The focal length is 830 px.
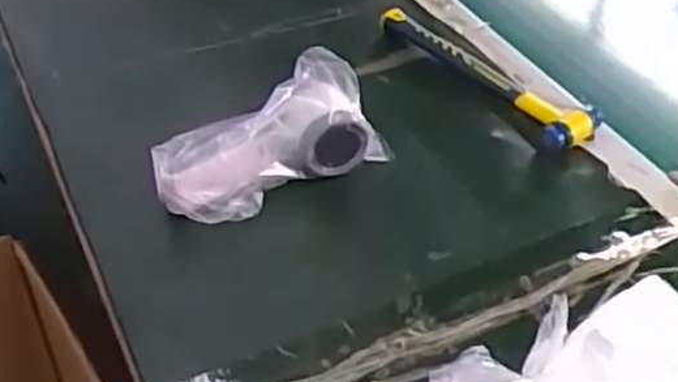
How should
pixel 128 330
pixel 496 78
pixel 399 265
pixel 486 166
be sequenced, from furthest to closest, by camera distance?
pixel 496 78 → pixel 486 166 → pixel 399 265 → pixel 128 330

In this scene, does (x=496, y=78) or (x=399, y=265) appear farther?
(x=496, y=78)

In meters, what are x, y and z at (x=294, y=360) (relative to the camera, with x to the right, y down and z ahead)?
(-0.029, 0.110, 0.536)

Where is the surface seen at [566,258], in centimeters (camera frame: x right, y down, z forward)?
(16.5, 4.9, 60.1)

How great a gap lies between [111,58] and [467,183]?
366mm

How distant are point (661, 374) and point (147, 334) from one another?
31.6cm

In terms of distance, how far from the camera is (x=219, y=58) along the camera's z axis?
0.796m

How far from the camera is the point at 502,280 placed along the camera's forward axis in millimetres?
586

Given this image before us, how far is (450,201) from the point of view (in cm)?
65.8

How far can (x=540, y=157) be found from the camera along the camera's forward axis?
2.268 ft

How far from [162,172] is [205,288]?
91 millimetres

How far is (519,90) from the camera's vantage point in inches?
28.89

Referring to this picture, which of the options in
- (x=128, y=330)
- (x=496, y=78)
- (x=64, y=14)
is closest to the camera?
(x=128, y=330)

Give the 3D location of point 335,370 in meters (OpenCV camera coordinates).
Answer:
(-0.002, 0.114, 0.526)

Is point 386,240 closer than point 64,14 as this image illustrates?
Yes

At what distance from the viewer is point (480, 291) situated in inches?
22.84

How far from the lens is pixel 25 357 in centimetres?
115.9

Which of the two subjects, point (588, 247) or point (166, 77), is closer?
point (588, 247)

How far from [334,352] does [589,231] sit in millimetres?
222

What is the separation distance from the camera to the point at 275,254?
622mm

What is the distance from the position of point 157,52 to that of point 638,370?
1.764ft

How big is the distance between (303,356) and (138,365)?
105 millimetres

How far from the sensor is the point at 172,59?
789 mm
